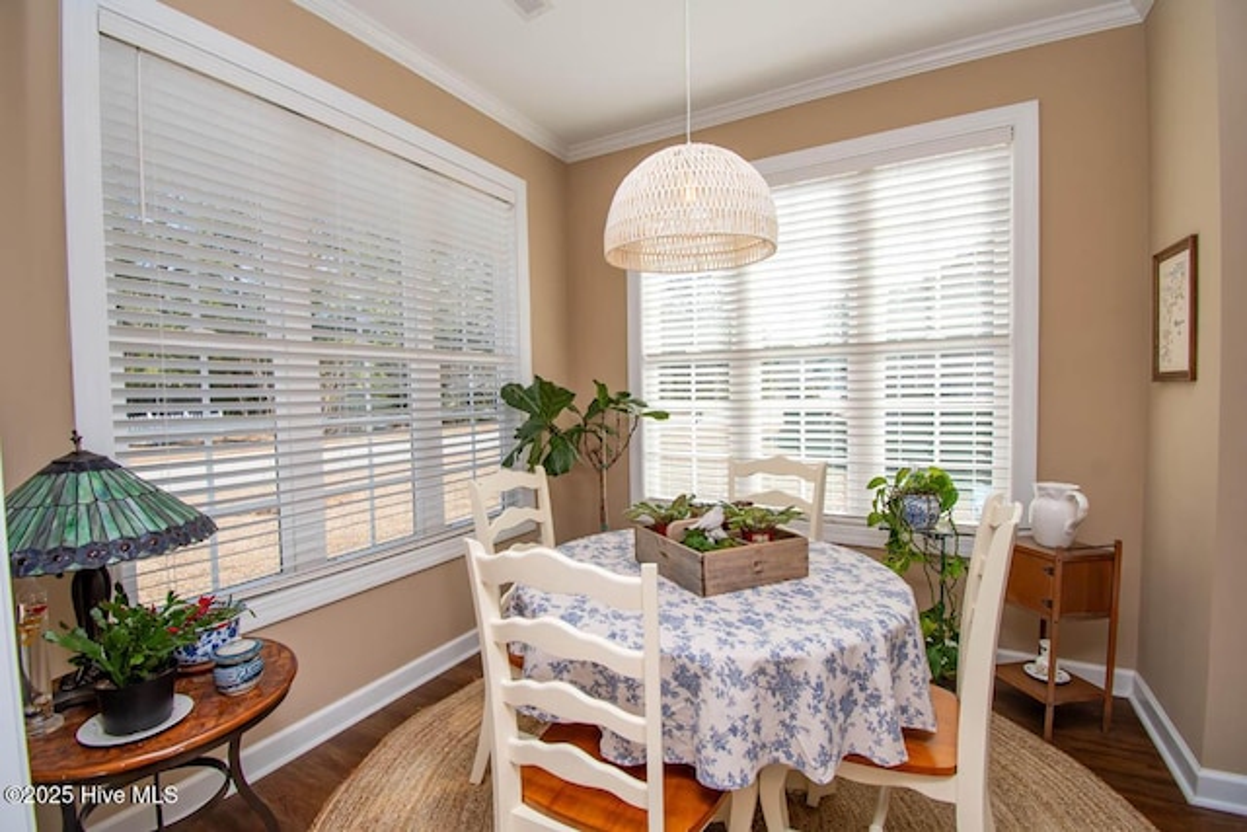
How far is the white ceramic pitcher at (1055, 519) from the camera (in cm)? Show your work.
Endpoints: (1056, 481), (1056, 548)
Real size ≈ 26.3 cm
Apparent size = 548 - 481 = 67 px
Focal length ≈ 550 px
Depth = focal length * real size / apparent size = 550 * 26.3 / 67 = 215.9 cm
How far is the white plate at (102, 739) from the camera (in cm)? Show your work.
Endpoints: (75, 739), (193, 706)
Real size ≈ 27.3 cm
Apparent size = sqrt((193 - 75)^2 + (739 - 706)^2) = 123 px
Depth = focal length * real size / apparent size = 550 * 27.3 / 123 = 122.1 cm
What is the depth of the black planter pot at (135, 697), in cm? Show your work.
Endpoints: (98, 708), (174, 694)
Real size ≈ 17.2 cm
Apparent size = sqrt((174 - 98)^2 + (708 - 694)^2) = 77 px
Depth = focal length * real size / apparent size = 550 * 17.2 / 77 = 122.9 cm
